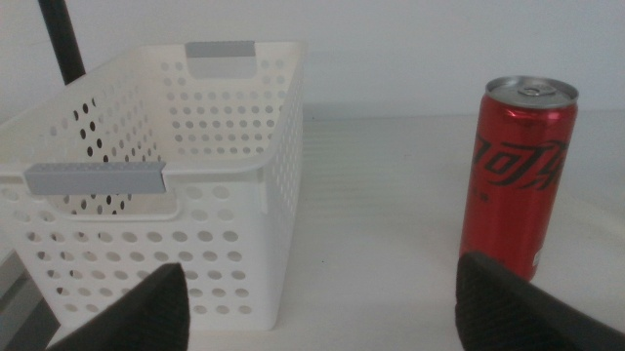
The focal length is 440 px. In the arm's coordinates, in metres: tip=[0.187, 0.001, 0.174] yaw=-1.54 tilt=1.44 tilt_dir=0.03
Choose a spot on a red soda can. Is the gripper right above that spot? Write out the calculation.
Red soda can: at (528, 108)
Where the gripper would land: below the picture
Offset right in the picture: about 0.126 m
Offset up in the picture: about 0.161 m
Picture right, in the arm's axes = (cos(yaw), sin(yaw)) = (cos(-1.54), sin(-1.54)) = (0.031, -1.000)
Picture up, in the arm's axes = (-sin(yaw), cos(yaw)) = (1.000, 0.031)
Move = offset right * picture right + offset up * picture up = 0.126 * (0.031, -1.000) + 0.161 * (1.000, 0.031) = (0.165, -0.121) m
Goal = tip + move = (0.187, 0.001) + (0.165, -0.121) = (0.352, -0.120) m
Distance to move = sqrt(0.165^2 + (-0.121)^2) = 0.205 m
Lined up (within 0.02 m)? 0.205 >= 0.02, so no
